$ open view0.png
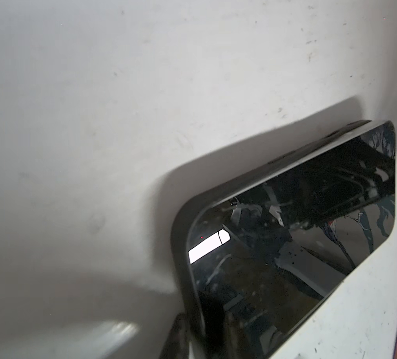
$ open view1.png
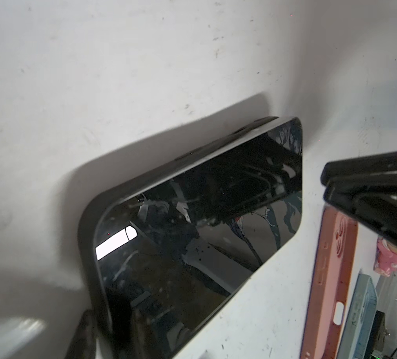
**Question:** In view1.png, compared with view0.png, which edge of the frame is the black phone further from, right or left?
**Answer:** right

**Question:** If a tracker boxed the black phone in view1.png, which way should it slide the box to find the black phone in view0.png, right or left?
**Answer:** right

